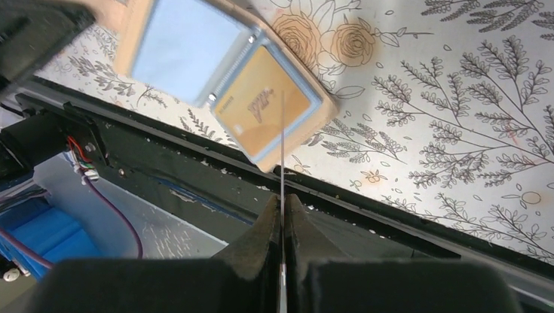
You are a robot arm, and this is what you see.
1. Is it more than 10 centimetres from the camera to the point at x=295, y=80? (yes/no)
Yes.
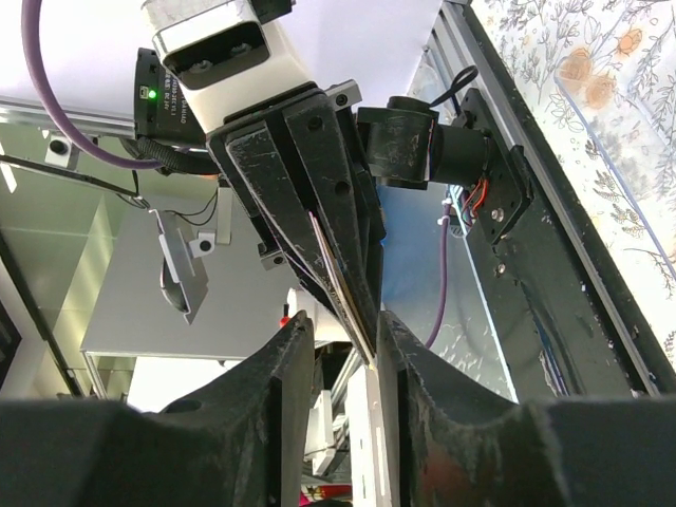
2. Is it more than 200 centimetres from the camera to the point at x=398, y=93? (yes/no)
No.
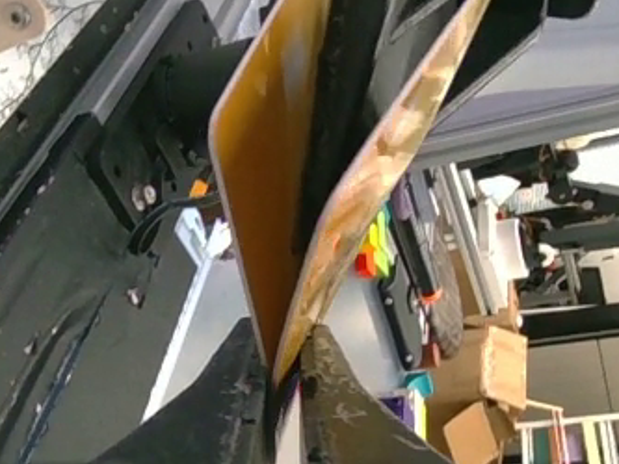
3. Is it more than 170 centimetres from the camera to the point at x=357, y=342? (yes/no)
No.
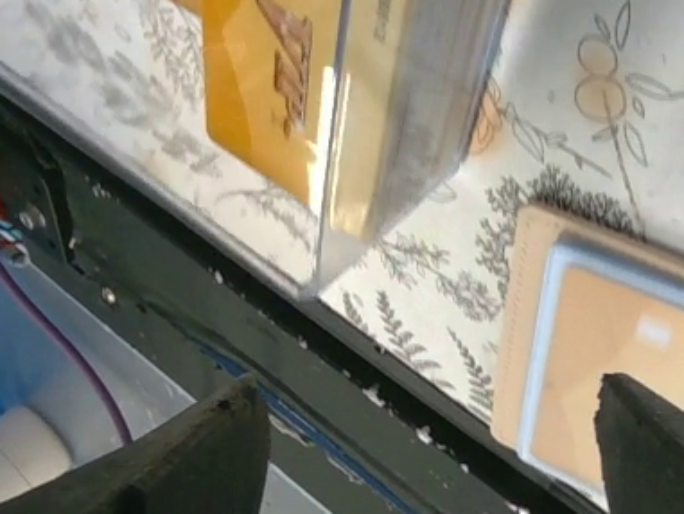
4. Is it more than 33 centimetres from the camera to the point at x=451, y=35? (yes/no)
No.
